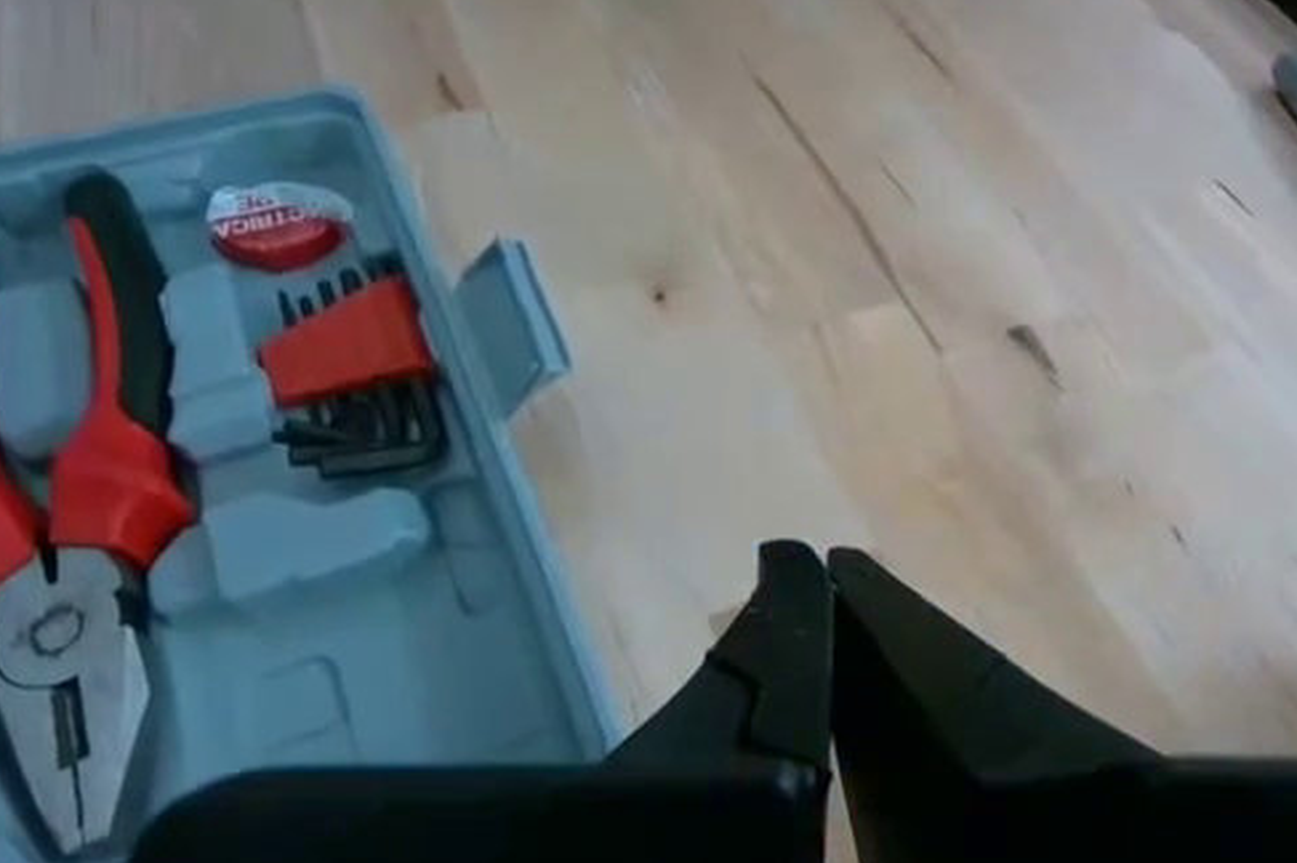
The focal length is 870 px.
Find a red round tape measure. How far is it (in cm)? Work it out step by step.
Position in the image: (280, 219)
Edges: (211, 229), (347, 229)
Span in the image = 347 - 211 = 136 px
Physical span ≈ 3.3 cm
Distance = focal length * physical span / span in the image = 870 * 3.3 / 136 = 21.1 cm
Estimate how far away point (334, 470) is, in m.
0.185
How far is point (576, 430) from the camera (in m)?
0.211
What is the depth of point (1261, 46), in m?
0.332
